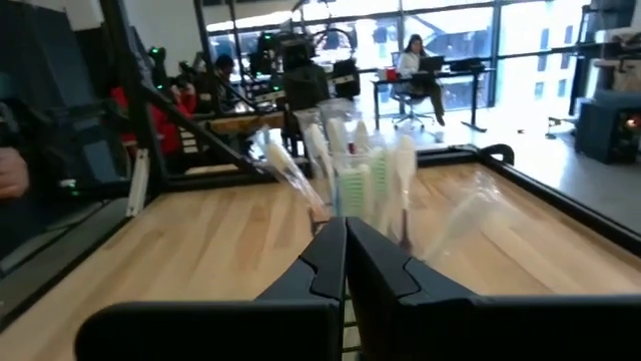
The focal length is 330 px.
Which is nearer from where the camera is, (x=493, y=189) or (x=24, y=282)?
(x=24, y=282)

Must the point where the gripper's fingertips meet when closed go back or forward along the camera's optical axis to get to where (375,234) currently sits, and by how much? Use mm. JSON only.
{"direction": "back", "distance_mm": 19}

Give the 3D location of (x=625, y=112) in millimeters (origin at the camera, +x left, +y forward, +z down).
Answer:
(-2392, 2508, -502)

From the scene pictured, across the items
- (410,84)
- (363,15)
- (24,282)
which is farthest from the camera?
(363,15)

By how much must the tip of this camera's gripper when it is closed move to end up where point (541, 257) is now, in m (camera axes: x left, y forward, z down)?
(-0.256, 0.276, 0.077)

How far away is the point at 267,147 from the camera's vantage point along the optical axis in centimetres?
32.4

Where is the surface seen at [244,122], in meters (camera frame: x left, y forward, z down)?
(0.378, 1.675, -0.281)

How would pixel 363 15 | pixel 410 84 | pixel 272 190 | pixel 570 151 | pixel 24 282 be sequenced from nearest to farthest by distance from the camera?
pixel 24 282
pixel 272 190
pixel 570 151
pixel 410 84
pixel 363 15

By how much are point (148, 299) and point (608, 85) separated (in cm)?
410.9

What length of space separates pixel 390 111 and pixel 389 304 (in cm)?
395.5

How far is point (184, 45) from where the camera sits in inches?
131.46

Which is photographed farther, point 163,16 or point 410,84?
point 410,84

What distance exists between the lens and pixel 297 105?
529 mm

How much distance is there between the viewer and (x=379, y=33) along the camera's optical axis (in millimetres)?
4144

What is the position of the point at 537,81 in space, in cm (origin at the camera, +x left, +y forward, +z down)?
(-280.6, 412.9, -122.6)

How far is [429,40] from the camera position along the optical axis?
13.697 feet

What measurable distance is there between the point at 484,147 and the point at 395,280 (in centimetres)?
72.9

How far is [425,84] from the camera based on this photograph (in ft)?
11.973

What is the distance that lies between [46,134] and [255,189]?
0.479 metres

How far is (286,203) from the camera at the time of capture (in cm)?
61.2

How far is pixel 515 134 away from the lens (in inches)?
140.32

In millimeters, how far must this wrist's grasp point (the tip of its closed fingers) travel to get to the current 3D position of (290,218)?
448

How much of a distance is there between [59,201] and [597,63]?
4.161m

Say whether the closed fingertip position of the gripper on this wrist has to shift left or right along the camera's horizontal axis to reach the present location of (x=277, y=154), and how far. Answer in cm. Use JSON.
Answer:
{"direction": "left", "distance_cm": 5.1}

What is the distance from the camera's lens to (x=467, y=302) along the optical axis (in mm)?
40

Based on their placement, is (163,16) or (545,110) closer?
(163,16)

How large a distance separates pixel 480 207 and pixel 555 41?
5017 mm
